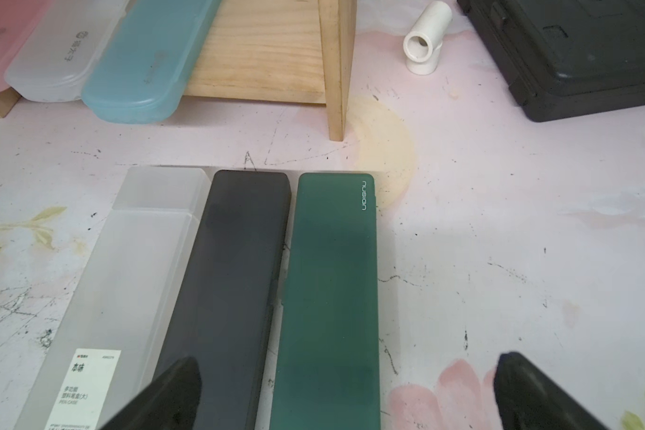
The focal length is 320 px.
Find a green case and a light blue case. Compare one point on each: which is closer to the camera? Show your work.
Green case: pixel (325, 414), depth ≈ 19.8 cm
Light blue case: pixel (133, 89), depth ≈ 25.9 cm
Compare the depths: 19.8 < 25.9
Closer: green case
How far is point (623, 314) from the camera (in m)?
0.249
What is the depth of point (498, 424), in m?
0.215
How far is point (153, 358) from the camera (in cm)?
22.7
